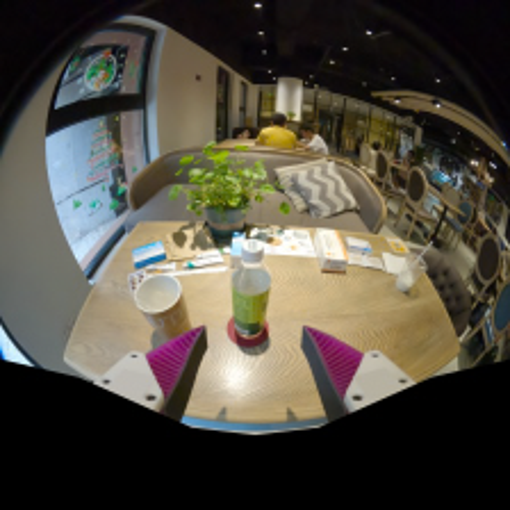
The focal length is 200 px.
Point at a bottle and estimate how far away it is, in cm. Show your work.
Location: (251, 281)
Endpoints: (233, 288), (269, 288)
Span in pixels = 269 - 233 = 36 px
Actual span ~ 5.5 cm
Depth = focal length * actual span / span in pixels = 200 * 5.5 / 36 = 30.6 cm
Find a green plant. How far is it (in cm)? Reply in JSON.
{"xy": [228, 185], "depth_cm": 52.8}
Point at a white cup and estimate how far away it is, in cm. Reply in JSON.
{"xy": [413, 267], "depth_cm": 43.9}
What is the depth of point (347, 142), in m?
4.741
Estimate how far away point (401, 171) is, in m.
3.082
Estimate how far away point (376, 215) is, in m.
1.124
